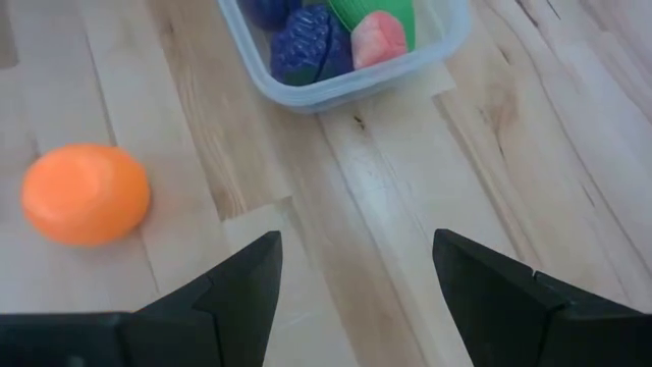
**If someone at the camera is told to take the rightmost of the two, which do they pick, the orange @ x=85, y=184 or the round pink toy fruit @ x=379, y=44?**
the round pink toy fruit

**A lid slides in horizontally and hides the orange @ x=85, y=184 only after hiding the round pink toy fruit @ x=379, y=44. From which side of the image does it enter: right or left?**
right

